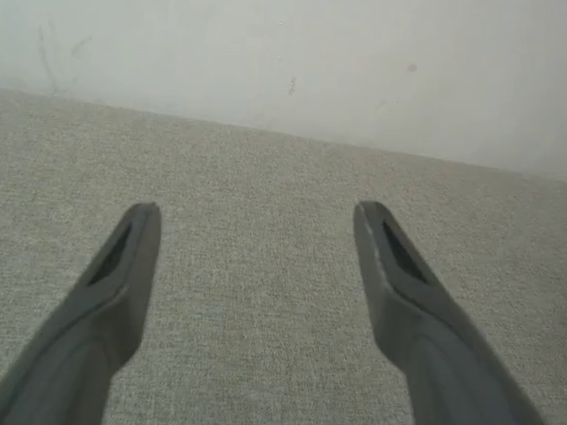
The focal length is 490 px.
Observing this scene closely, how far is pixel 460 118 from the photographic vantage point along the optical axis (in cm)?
58.1

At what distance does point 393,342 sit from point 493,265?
270 mm

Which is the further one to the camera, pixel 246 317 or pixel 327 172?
pixel 327 172

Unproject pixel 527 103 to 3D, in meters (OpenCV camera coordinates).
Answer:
(0.288, -0.129, 0.575)

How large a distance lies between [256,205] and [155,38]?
277 mm

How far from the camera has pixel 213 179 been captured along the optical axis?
330mm

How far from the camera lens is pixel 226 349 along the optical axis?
22.5 centimetres

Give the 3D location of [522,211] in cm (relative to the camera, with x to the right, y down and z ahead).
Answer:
(19.1, -0.1, 39.7)

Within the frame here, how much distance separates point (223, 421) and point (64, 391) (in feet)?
0.486

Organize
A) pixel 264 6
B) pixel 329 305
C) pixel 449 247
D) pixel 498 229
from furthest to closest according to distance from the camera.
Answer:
1. pixel 264 6
2. pixel 498 229
3. pixel 449 247
4. pixel 329 305

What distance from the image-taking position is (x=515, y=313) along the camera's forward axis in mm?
291

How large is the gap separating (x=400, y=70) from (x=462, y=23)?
0.258ft

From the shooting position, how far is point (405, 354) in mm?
81

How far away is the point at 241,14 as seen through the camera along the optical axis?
48.9 centimetres

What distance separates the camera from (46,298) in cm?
22.4

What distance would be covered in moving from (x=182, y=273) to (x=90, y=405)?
18.6cm

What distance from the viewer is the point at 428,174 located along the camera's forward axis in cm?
41.4

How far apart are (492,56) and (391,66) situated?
0.112 metres

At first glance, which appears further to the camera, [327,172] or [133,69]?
[133,69]

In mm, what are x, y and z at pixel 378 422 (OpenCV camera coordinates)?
(41, 90, 217)

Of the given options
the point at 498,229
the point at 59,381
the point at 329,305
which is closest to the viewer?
the point at 59,381

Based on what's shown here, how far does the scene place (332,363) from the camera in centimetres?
23.4

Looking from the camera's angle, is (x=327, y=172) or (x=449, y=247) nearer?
(x=449, y=247)
